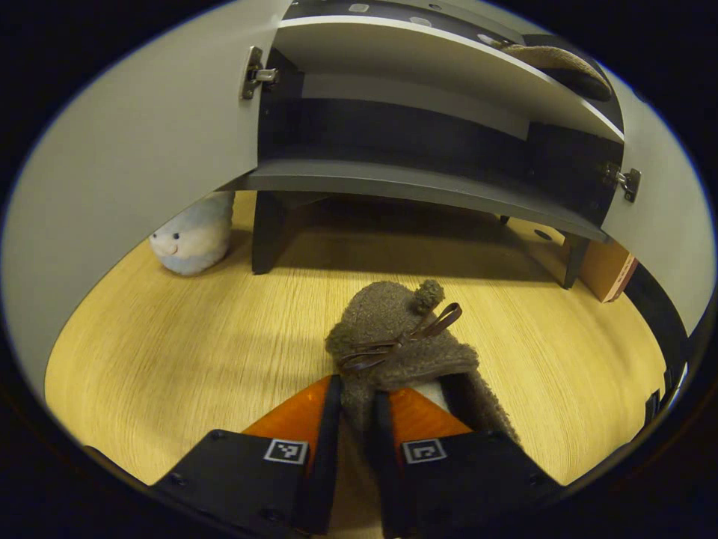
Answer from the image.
the wooden floor at (176, 358)/pixel (466, 305) closer to camera ... wooden floor at (176, 358)
pixel (313, 309)/pixel (320, 445) closer to camera ... pixel (320, 445)
pixel (200, 162)/pixel (522, 383) closer to camera ... pixel (200, 162)
pixel (214, 364)/pixel (398, 432) closer to camera ... pixel (398, 432)
